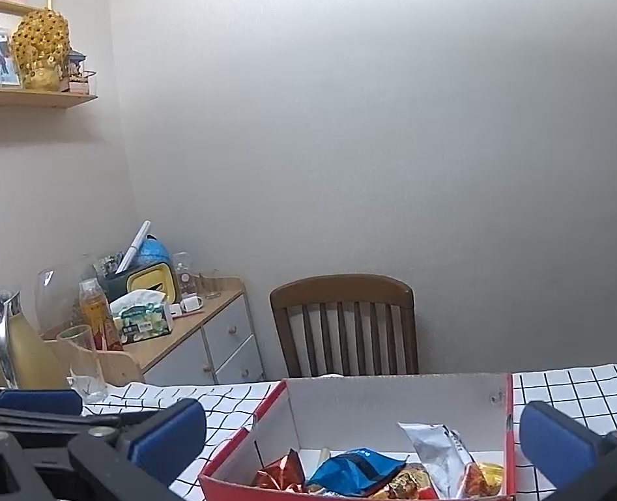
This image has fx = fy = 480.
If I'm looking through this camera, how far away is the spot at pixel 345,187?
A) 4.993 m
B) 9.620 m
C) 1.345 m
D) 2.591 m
C) 1.345 m

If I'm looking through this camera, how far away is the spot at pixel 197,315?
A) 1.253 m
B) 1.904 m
A) 1.253 m

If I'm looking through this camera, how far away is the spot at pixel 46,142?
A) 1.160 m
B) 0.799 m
A) 1.160 m

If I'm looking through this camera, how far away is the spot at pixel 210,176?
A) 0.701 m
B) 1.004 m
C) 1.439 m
C) 1.439 m

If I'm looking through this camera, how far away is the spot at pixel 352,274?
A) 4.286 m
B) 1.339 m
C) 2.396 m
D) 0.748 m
B) 1.339 m

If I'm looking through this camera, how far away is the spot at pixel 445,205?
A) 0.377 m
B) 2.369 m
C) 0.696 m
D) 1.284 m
D) 1.284 m

